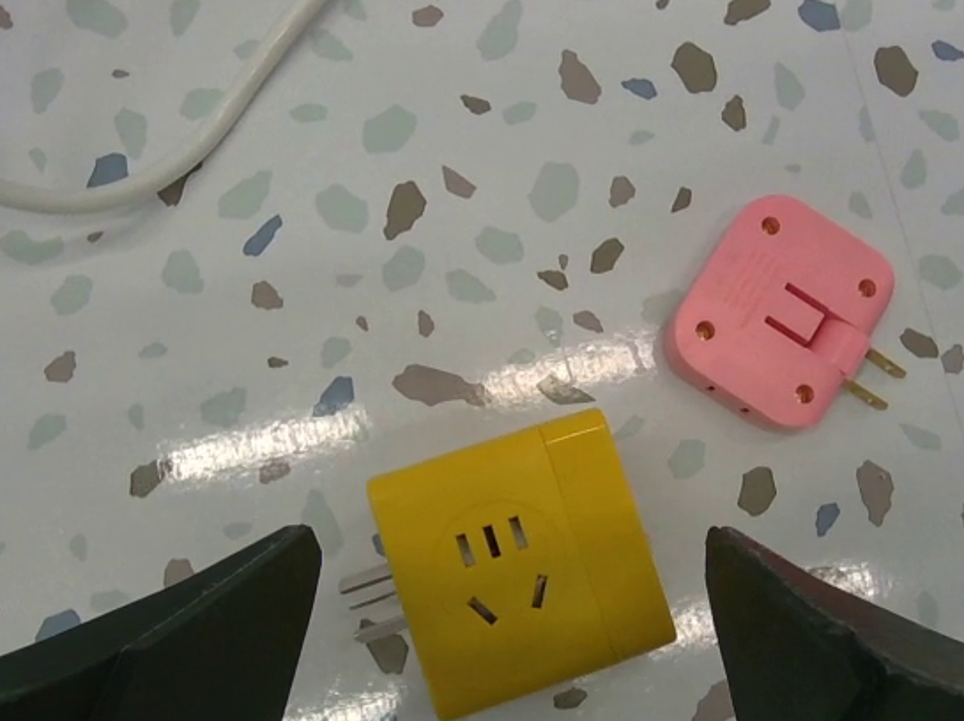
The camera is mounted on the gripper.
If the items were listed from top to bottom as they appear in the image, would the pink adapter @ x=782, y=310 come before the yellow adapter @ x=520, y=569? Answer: yes
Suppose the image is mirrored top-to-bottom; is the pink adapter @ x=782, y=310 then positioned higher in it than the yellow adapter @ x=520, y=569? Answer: no
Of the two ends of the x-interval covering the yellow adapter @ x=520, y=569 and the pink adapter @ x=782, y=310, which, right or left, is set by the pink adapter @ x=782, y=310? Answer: right
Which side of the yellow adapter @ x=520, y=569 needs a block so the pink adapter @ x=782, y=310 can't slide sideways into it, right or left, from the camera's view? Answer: right
